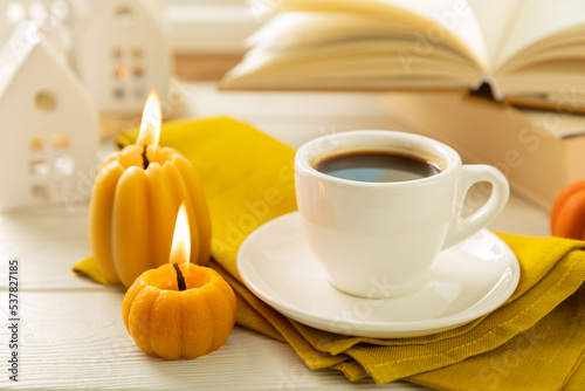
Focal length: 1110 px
1. Looking at this picture, how long is the white saucer? Reply in plain English.
From one end to the other, the white saucer is roughly 133 millimetres.
2. Roughly how long would you say the black coffee in cup seen at (376,166) is? Reply in plain English.
From one end to the other, the black coffee in cup seen at (376,166) is roughly 64 millimetres.
3. how wide the large pumpkin candle seen at (145,205) is? Reply in plain English.
To fit around the large pumpkin candle seen at (145,205), the fingers should spread 61 millimetres.
4. Guess how far the cup rim is from the lens. Reply in plain English.
The distance between the lens and the cup rim is 571 millimetres.
5. Width of the white coffee cup seen at (389,212) greater than 60 millimetres?
Yes.
6. Tell me the distance from the camera to the white coffee cup seen at (389,212). Reply in plain English.
The distance from the camera to the white coffee cup seen at (389,212) is 516 millimetres.
7. How much distance lies between the white saucer seen at (383,317) and the black coffee in cup seen at (376,166), point to point? Reply in plain English.
Straight-line distance, the white saucer seen at (383,317) to the black coffee in cup seen at (376,166): 82 millimetres.
8. what length is the cup rim
Reply in plain English.
The physical length of the cup rim comes to roughly 81 millimetres.
